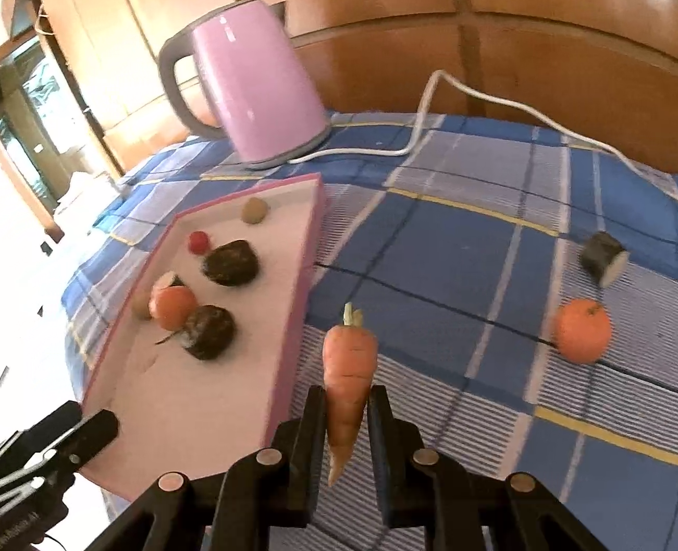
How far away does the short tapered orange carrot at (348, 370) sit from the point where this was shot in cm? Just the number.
11.4
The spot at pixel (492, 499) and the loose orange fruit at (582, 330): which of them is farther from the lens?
loose orange fruit at (582, 330)
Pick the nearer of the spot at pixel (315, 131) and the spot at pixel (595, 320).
spot at pixel (595, 320)
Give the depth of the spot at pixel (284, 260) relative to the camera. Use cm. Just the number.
27.0
